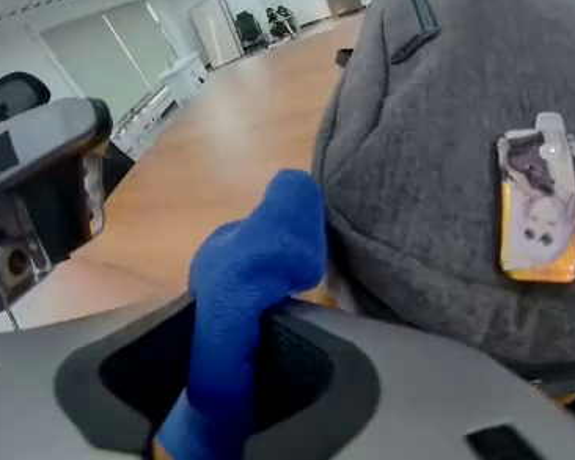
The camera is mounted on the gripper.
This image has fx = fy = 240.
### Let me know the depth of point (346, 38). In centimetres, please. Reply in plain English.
The estimated depth of point (346, 38) from the camera is 53.8 centimetres.

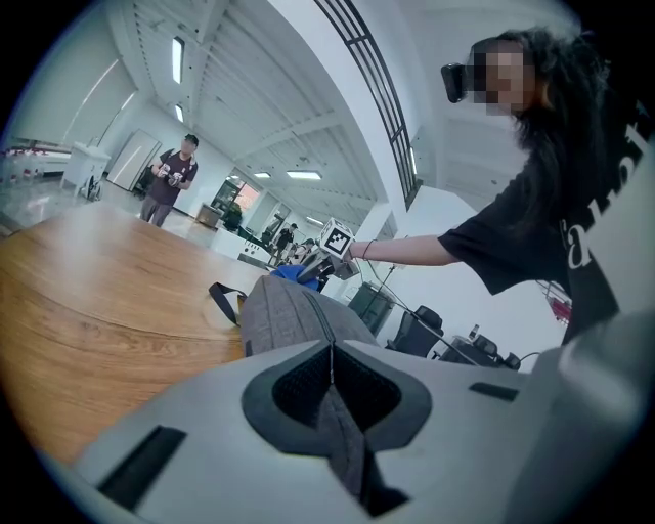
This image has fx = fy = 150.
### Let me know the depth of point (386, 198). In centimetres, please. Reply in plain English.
The estimated depth of point (386, 198) from the camera is 240.9 centimetres.

